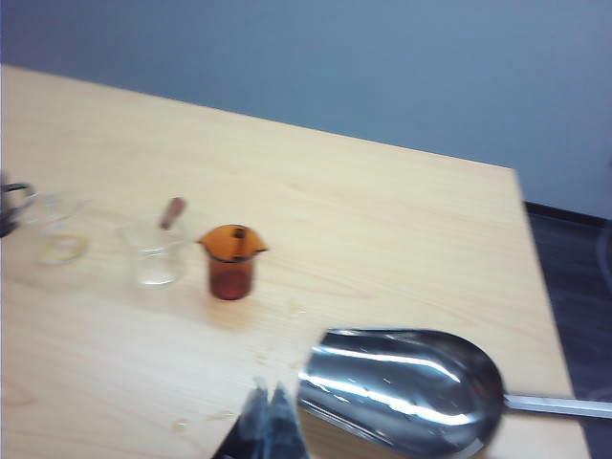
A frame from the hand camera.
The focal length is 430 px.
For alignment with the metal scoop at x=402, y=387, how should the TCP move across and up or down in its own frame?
right: 8.4 cm, down: 23.6 cm
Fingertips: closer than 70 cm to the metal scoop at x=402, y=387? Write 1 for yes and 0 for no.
1
